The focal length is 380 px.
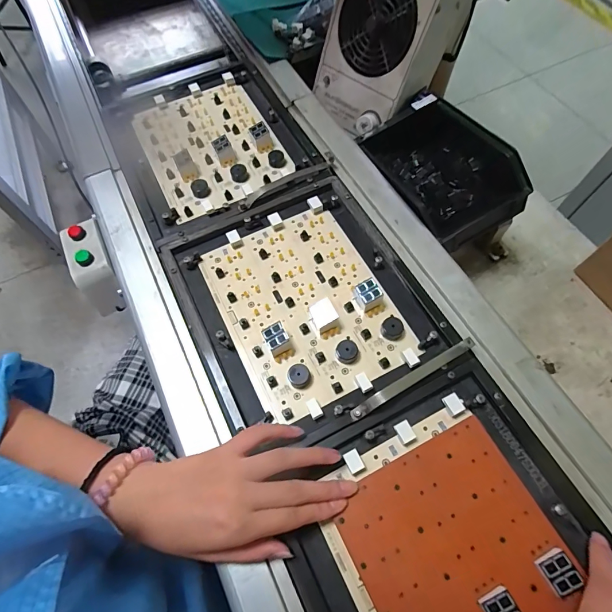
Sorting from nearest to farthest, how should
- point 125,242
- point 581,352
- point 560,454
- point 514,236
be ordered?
point 560,454 → point 125,242 → point 581,352 → point 514,236

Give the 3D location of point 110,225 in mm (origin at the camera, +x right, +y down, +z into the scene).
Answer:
(-231, -95, 447)

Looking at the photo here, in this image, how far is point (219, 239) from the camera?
0.439 m

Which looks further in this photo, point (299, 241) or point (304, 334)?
point (299, 241)

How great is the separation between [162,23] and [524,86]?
4.955 ft

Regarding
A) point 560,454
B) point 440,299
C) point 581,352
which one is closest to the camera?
point 560,454

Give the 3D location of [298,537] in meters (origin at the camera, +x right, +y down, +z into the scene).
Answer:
(-0.006, 0.189, 0.309)

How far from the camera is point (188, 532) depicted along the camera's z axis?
26.4 centimetres

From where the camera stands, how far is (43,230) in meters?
0.964

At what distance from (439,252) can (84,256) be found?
0.392 meters

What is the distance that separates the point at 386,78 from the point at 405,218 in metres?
0.214

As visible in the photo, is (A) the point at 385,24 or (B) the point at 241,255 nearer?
(B) the point at 241,255

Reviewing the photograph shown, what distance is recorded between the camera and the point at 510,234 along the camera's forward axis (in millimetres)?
556

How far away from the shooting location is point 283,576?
298 mm

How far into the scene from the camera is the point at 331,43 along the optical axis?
0.524m

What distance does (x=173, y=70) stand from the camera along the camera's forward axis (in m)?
0.708

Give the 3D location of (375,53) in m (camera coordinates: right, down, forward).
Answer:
(0.093, -0.337, 0.504)

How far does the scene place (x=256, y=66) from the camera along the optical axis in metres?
0.581

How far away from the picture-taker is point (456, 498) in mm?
310

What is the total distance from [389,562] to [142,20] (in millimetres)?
1048

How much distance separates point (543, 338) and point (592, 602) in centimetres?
30.2

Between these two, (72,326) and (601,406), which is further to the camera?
(72,326)

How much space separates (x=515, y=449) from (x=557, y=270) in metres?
0.316
